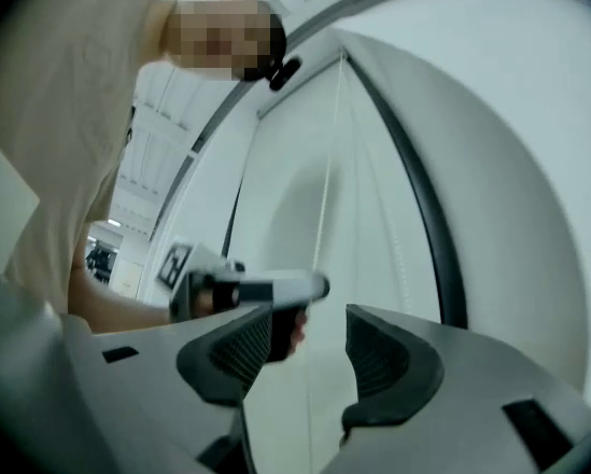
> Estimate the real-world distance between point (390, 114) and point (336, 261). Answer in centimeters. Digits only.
40.7
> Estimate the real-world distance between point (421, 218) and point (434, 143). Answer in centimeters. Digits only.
17.1
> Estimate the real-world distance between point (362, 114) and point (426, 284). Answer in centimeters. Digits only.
48.6
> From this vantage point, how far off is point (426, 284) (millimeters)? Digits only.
213
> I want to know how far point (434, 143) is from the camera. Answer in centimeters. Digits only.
23.9
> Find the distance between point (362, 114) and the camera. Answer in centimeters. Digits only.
39.4
